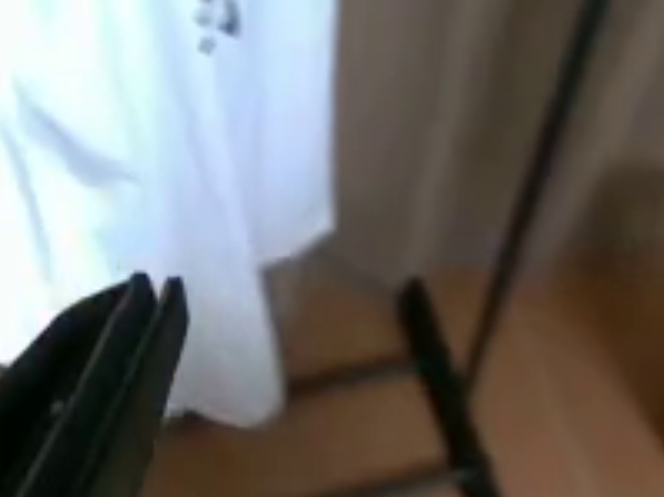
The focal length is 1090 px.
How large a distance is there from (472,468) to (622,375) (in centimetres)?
26.7

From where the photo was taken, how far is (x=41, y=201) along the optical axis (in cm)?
53.6

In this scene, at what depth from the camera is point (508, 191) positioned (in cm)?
139.3

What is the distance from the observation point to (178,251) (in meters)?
0.771

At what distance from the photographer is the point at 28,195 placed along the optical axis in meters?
0.510

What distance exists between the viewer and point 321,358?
140.9 centimetres

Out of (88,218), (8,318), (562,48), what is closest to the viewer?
(8,318)

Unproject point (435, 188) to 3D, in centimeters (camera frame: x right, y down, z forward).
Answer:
(12.6, -7.0, 129.9)

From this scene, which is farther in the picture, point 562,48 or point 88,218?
point 562,48

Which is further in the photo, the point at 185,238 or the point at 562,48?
the point at 562,48

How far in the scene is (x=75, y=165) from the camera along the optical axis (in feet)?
1.997

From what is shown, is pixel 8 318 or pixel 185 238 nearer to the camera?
pixel 8 318

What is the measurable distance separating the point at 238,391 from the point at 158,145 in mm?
336

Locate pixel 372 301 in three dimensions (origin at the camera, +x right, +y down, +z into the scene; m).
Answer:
(0.058, 0.072, 1.467)

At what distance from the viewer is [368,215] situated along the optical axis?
135.7cm

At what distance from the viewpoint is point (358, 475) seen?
1.313 m

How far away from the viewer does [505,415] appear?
4.503ft

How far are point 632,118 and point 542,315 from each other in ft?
0.965

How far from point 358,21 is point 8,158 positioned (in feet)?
2.180

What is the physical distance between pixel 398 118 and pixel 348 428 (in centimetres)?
39.7

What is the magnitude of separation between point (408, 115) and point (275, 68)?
1.008 ft

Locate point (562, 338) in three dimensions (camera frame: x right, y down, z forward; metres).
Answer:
(0.313, 0.121, 1.447)

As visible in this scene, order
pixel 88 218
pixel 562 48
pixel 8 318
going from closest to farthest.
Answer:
pixel 8 318 < pixel 88 218 < pixel 562 48
